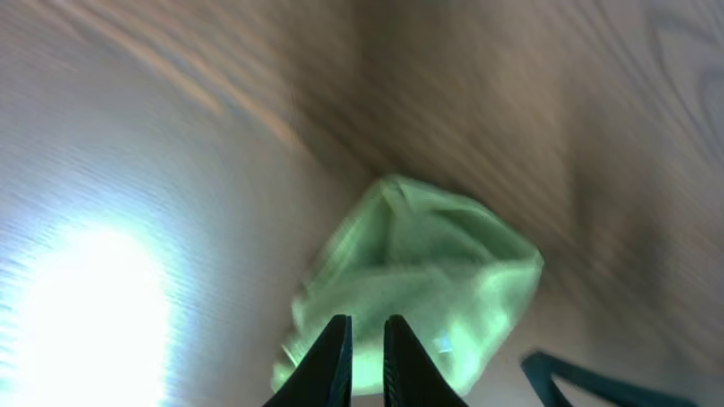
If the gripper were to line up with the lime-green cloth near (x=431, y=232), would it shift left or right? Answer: right
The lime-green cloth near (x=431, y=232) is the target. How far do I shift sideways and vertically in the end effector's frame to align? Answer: 4.7 centimetres to the right, 5.8 centimetres down
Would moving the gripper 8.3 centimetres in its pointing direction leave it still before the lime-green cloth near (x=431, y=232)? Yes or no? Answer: yes
